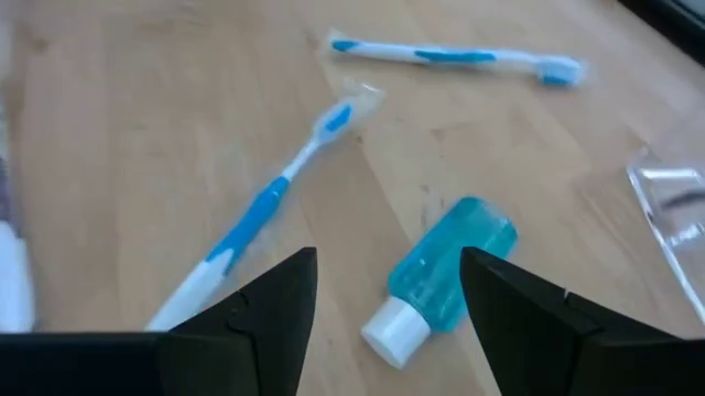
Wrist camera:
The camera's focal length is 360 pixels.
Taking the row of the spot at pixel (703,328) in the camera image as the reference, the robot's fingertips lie above it.
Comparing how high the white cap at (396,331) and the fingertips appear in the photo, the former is lower.
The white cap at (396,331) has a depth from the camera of 14.7 cm.
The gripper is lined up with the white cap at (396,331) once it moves 0.7 cm right and 4.7 cm down.
